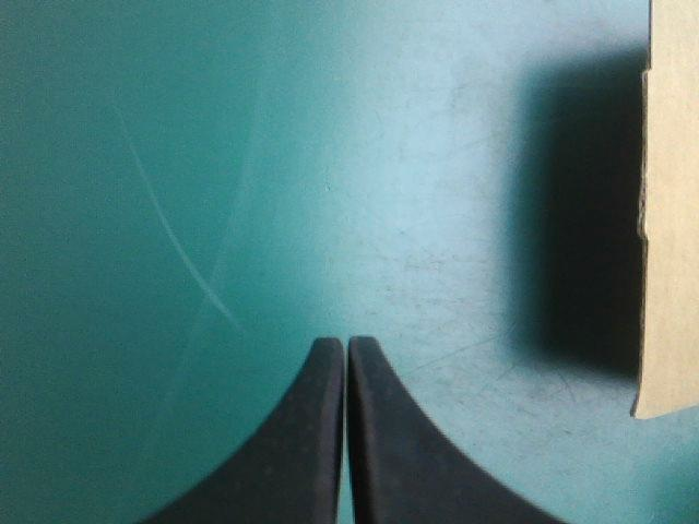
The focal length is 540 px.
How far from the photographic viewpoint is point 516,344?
0.237m

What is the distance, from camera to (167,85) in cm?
24.1

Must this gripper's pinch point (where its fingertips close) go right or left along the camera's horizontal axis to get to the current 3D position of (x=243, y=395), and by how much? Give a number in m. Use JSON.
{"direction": "left", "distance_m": 0.044}

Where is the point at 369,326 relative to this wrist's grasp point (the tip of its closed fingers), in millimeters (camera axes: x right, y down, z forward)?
(9, 8, 114)

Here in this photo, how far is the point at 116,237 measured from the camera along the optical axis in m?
0.231

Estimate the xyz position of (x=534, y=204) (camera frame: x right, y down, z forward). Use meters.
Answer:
(0.086, -0.014, 0.246)

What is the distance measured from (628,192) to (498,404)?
11.4cm

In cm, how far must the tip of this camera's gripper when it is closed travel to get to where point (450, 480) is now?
5.4

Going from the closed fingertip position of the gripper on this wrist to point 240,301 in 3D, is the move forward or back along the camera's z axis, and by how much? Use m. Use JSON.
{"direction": "forward", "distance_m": 0.111}

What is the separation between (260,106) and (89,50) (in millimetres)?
79

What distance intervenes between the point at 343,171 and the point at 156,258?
8.9 cm

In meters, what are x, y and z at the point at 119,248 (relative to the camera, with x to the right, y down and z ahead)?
(-0.096, 0.006, 0.230)

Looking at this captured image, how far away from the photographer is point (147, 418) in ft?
0.731

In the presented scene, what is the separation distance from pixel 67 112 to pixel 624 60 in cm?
25.5

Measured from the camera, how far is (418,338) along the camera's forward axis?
235 millimetres

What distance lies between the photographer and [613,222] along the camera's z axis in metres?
0.248

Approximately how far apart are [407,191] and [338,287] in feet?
0.175

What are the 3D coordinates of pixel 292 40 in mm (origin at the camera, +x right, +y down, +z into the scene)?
(-24, -89, 248)

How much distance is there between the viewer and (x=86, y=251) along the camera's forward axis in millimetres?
229

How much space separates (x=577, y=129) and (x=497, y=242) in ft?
0.217

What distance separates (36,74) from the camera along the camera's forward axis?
23.8 cm

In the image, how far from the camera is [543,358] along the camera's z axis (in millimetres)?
238
